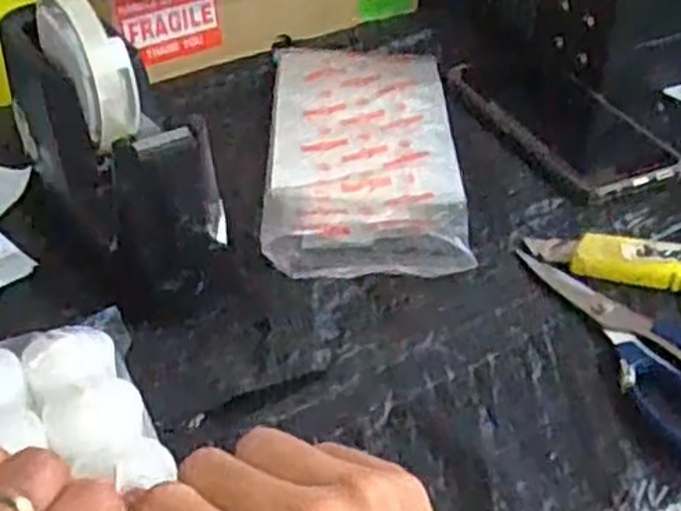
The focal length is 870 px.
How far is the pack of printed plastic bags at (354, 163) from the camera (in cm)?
54.9
